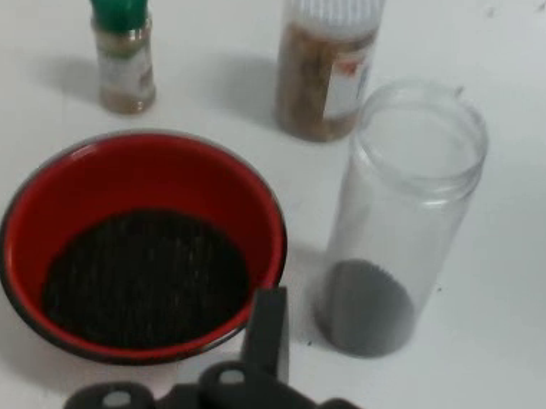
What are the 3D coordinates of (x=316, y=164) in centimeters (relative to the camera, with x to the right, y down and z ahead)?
(3.1, -2.8, 60.6)

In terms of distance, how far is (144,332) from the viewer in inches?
18.41

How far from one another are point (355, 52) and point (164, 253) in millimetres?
173

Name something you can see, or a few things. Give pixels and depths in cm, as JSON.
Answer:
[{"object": "bowl", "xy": [141, 246], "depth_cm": 51.7}]

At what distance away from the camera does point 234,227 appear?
0.539 meters

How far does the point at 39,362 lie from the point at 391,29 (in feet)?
1.223

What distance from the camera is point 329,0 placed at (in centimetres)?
53.3

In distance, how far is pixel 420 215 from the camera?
40.2cm

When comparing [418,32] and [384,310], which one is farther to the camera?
[418,32]

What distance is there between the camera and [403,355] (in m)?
0.521

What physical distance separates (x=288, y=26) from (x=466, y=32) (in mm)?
207

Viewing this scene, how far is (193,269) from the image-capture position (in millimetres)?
506

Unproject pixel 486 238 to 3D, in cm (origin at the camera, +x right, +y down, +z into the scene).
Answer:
(14.4, 2.3, 57.7)

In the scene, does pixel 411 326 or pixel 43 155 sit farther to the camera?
pixel 43 155

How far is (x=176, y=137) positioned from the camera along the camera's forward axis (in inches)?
21.03

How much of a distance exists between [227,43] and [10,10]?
0.530 ft

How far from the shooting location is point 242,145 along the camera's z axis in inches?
24.08

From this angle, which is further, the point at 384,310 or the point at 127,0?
the point at 127,0
